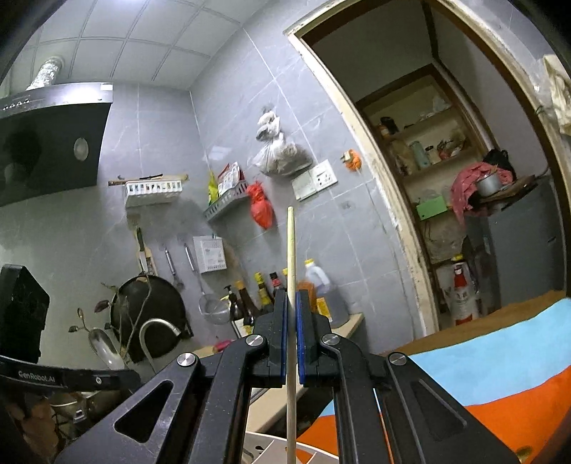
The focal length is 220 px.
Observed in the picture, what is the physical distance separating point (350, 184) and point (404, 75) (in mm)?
1677

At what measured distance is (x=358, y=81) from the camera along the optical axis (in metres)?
1.604

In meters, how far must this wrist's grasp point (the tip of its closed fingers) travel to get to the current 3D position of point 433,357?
0.371

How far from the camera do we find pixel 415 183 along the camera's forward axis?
5.429 ft

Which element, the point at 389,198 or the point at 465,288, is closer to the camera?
the point at 389,198

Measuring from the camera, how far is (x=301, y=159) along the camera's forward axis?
73.2 cm

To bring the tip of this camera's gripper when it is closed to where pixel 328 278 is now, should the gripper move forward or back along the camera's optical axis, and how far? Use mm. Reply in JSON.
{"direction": "forward", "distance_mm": 594}

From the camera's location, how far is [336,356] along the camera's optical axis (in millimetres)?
71

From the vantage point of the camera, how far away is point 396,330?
0.665 meters

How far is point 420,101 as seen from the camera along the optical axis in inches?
56.52

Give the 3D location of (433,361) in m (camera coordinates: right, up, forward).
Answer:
(0.268, -0.222, 0.290)

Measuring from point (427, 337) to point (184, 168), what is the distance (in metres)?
1.205

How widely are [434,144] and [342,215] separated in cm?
154.5

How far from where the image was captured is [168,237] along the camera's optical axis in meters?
0.847

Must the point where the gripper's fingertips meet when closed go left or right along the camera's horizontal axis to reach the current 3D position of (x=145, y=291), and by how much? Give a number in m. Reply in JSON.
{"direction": "left", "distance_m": 0.458}

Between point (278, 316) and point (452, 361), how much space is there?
14.96 inches

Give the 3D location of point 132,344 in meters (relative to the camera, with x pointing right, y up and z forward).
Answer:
(-0.512, -0.344, 0.535)

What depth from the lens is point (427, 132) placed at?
4.881ft

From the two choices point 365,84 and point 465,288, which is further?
point 365,84

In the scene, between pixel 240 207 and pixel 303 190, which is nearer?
pixel 303 190

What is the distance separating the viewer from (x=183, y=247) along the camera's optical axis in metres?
0.887

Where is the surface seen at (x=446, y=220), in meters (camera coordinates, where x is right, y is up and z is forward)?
(1.365, 0.177, 1.513)

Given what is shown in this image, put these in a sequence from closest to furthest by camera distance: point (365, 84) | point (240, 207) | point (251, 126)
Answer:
1. point (251, 126)
2. point (240, 207)
3. point (365, 84)

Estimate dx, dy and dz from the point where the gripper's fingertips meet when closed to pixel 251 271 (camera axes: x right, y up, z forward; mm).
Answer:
(-170, -109, 910)

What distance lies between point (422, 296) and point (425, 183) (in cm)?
143.2

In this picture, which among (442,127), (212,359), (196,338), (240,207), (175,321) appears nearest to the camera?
(212,359)

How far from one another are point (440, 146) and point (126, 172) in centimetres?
222.0
